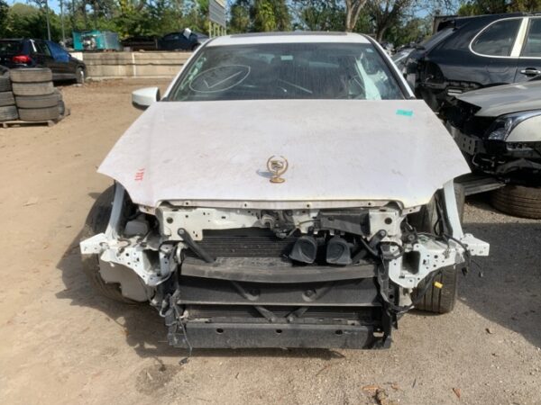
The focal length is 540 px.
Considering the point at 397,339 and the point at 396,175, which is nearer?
the point at 396,175

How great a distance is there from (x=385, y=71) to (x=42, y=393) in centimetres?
315

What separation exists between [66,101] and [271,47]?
1128 centimetres

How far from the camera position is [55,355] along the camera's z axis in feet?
10.4

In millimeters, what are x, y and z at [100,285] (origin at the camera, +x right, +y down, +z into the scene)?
(-1090, 535, 3468)

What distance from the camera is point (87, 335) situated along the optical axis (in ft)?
11.1

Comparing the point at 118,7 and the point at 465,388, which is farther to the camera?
the point at 118,7

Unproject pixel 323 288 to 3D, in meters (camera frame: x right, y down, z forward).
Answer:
(0.27, 0.44, 2.75)

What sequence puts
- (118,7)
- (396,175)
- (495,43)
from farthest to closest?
(118,7)
(495,43)
(396,175)

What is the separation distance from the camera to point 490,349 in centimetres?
319

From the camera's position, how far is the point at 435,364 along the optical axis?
10.00 feet

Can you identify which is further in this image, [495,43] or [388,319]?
[495,43]

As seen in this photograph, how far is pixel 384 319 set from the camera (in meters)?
2.76

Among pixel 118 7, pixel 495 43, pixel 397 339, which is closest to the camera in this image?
pixel 397 339

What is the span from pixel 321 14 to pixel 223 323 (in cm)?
3817

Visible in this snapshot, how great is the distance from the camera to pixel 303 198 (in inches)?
103

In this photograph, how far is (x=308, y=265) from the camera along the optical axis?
268cm

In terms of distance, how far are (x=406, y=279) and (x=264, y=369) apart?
3.13 ft

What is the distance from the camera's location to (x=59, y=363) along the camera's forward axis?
3106mm

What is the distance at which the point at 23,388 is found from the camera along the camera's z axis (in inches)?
114

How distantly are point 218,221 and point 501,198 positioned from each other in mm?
3743

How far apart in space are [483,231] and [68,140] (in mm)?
6887

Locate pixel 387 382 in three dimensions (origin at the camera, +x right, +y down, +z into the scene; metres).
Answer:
(0.63, 0.97, 2.91)
